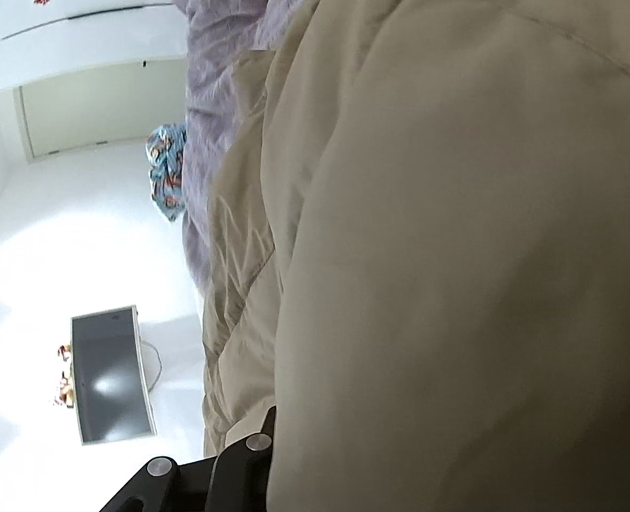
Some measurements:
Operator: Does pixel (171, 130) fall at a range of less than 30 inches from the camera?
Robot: Nope.
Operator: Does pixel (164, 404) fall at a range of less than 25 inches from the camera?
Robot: Nope.
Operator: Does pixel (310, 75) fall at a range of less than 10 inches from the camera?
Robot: Yep.
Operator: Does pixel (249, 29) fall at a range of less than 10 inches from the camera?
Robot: Nope.
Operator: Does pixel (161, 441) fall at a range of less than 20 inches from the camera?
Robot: Nope.
